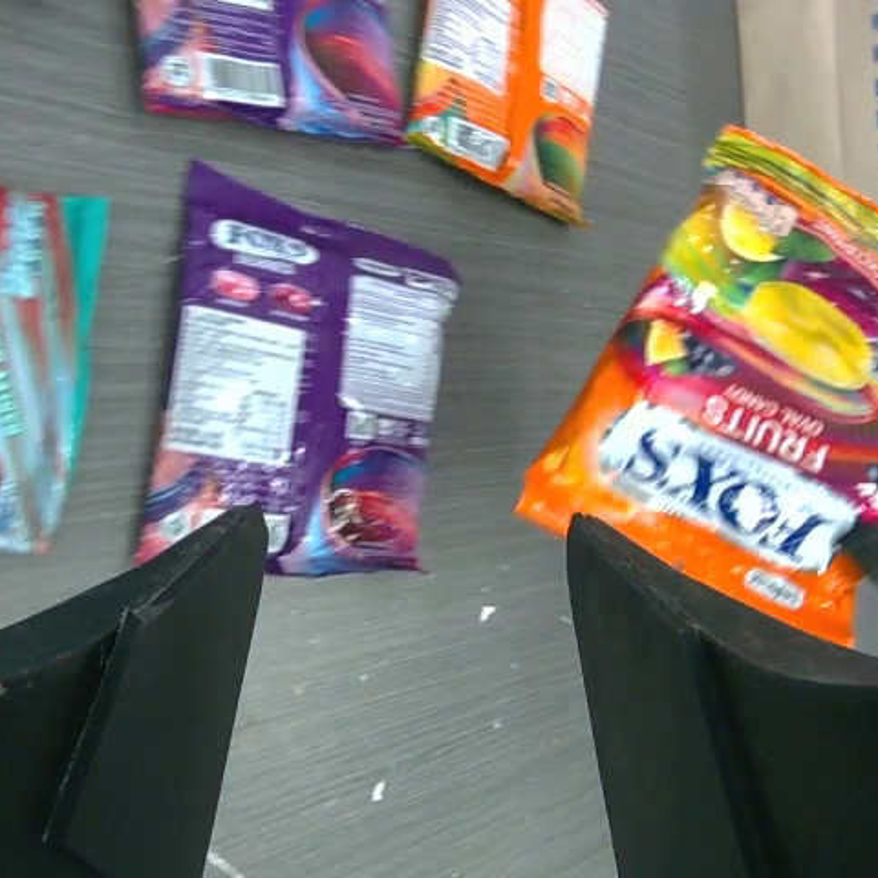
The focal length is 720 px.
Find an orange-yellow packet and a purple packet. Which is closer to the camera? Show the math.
Orange-yellow packet: at (509, 68), depth ≈ 40.1 cm
Purple packet: at (302, 394), depth ≈ 31.0 cm
Compare the depths: 31.0 < 40.1
Closer: purple packet
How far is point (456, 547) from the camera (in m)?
0.39
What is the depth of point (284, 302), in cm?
31.1
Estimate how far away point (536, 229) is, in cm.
43.6
